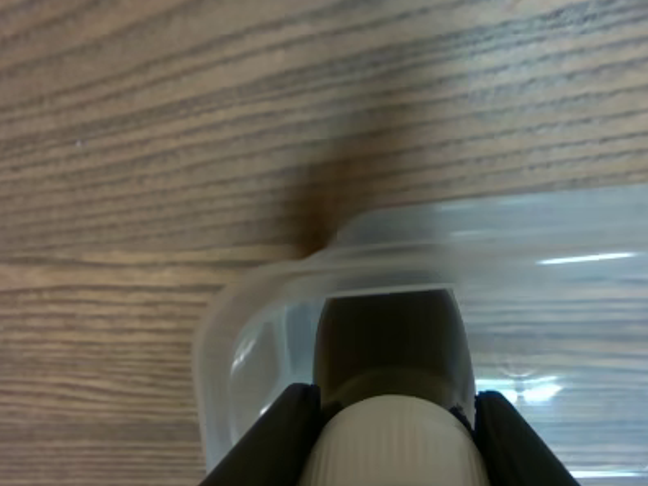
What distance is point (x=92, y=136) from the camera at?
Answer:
20 centimetres
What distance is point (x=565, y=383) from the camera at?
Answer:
19 centimetres
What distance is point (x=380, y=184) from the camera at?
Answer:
19 centimetres
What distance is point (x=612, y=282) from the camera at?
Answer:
18 centimetres
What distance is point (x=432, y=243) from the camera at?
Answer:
19 centimetres
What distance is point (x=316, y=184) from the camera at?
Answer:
19 centimetres
